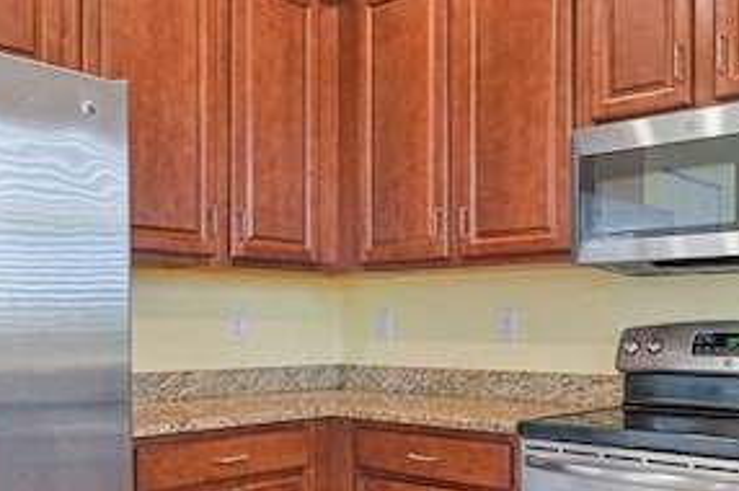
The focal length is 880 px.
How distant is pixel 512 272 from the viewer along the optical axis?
3126 millimetres

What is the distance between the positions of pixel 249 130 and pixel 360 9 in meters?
0.64

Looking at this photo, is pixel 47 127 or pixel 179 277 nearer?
pixel 47 127

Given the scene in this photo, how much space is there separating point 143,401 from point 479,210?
1.28 metres

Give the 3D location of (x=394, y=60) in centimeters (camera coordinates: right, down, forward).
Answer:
(9, -63, 315)

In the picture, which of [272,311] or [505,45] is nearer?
[505,45]

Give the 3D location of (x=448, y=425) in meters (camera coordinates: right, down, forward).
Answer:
(0.23, 0.53, 2.55)

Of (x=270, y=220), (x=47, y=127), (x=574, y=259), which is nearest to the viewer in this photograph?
(x=47, y=127)

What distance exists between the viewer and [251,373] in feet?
10.9

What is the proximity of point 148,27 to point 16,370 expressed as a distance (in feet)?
4.05

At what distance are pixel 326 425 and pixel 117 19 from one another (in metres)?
1.38

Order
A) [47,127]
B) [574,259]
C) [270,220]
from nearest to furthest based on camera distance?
[47,127]
[574,259]
[270,220]

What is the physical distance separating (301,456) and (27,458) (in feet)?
3.27

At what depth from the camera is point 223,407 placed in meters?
2.86

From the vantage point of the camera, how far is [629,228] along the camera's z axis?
96.0 inches

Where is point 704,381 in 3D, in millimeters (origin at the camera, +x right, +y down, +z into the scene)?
(992, 402, 2535)

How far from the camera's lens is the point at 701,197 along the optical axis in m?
2.29

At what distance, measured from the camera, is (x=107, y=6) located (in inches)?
106

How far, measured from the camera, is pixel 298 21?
3.23 m

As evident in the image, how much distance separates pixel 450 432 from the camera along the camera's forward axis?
2560mm

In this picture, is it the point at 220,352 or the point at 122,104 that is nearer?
the point at 122,104

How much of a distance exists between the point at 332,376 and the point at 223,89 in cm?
125

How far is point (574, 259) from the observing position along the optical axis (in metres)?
2.57
